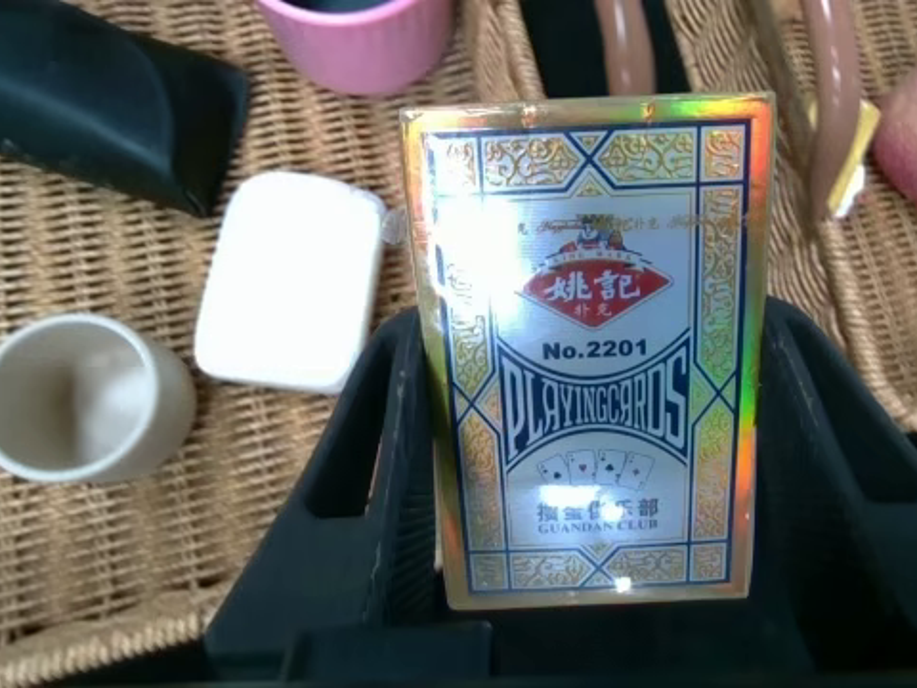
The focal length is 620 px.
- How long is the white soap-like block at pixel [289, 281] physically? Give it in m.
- 0.084 m
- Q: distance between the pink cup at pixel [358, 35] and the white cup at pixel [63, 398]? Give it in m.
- 0.177 m
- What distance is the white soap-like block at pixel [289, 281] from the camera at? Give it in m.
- 0.231 m
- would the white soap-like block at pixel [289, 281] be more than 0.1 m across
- no
